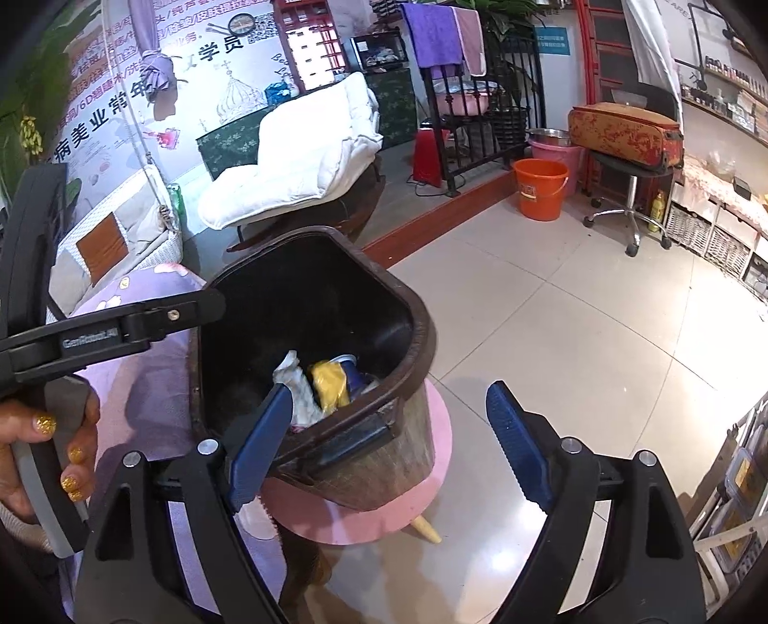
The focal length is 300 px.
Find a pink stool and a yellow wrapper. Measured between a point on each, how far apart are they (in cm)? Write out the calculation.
Pink stool: pixel (316, 519), depth ≈ 37.1 cm
Yellow wrapper: pixel (329, 378), depth ≈ 47.4 cm
Difference in the image plane ≈ 21.7 cm
Depth difference = 47.4 - 37.1 = 10.3 cm
Straight-line distance = √(difference in the image plane² + depth difference²) = √(21.7² + 10.3²) = 24.0 cm
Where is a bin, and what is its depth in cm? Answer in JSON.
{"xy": [307, 291], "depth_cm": 42.6}
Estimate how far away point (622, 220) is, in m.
1.174
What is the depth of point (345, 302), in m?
0.420
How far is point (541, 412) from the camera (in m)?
0.693
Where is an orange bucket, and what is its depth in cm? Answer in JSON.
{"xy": [542, 180], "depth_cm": 114.6}
